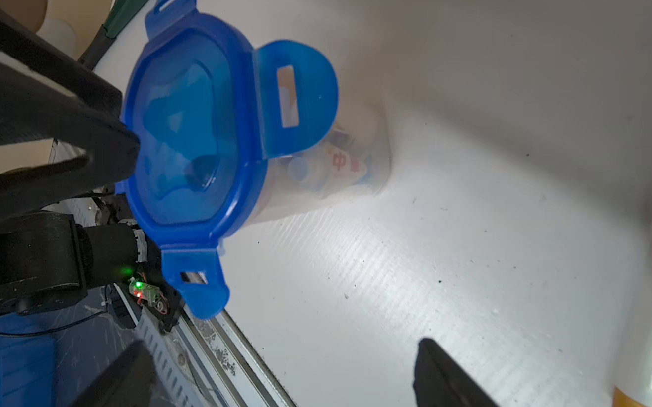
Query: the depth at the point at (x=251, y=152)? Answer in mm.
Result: 105 mm
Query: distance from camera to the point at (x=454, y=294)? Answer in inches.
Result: 9 in
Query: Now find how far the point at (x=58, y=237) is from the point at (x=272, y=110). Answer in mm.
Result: 306 mm
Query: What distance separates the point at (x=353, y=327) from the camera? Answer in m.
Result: 0.25 m
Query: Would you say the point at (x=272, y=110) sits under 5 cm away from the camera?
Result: no
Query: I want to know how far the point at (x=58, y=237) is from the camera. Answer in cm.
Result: 29 cm
